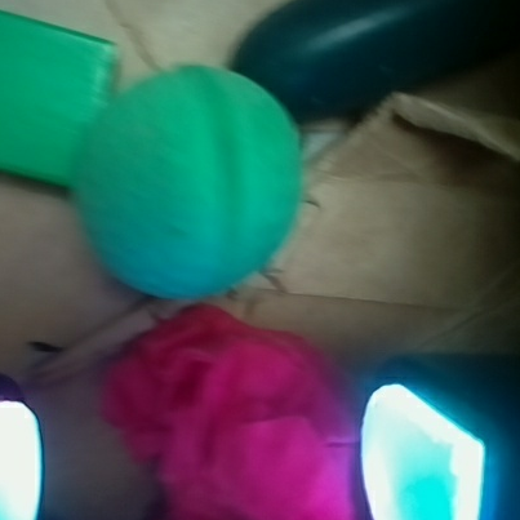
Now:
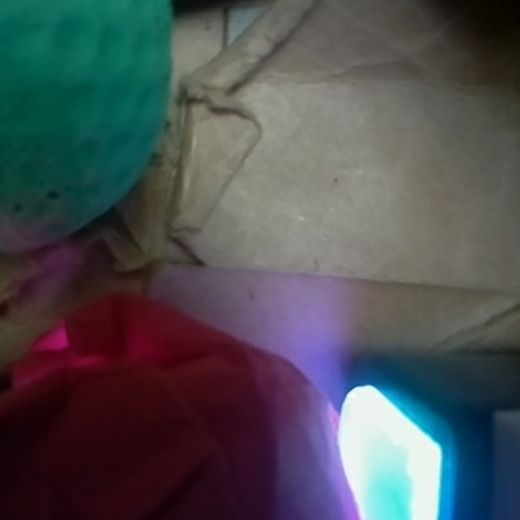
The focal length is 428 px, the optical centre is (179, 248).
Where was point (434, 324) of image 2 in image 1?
[419, 329]
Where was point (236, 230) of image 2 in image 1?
[304, 270]
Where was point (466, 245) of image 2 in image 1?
[440, 282]
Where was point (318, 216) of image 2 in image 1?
[353, 263]
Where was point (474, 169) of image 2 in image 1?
[447, 236]
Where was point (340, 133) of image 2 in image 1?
[368, 214]
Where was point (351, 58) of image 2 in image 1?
[378, 170]
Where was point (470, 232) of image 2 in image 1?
[443, 274]
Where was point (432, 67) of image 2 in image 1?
[426, 176]
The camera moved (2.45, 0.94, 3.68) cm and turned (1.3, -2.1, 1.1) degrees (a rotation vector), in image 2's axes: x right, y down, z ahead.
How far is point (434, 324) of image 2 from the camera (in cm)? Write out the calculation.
Same point in image 1: (419, 329)
Lens distortion: too large to triangulate
Depth by eye ≈ 6.2 cm
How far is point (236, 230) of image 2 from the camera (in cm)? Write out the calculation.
Same point in image 1: (304, 270)
Lens distortion: small
With the camera's turn undone = (304, 270) rotated by (-1.3, 2.1, -1.1) degrees = (322, 277)
Shift in x = 322 − 236 = 86 px
Pixels from centre = 322 − 179 = 143 px
Depth = (focal length × move right − pixels from centre × move ahead) ÷ shift = (428 × 2.45 − 143 × 3.68) ÷ 86 = (1048.6 − 526.24) ÷ 86 = 522.36 ÷ 86 = 6.1 cm
